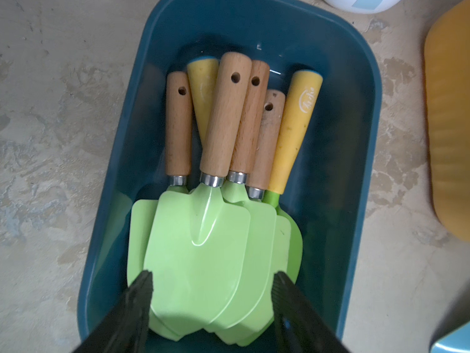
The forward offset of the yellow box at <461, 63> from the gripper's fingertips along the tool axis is 141 millimetres.
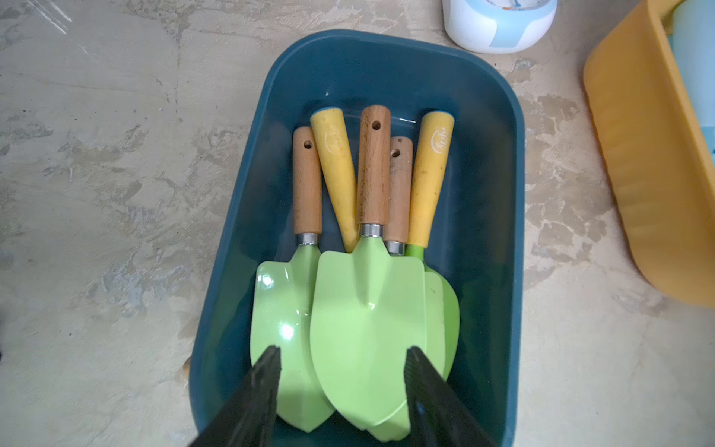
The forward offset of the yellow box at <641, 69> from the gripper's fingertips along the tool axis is 144 millimetres.
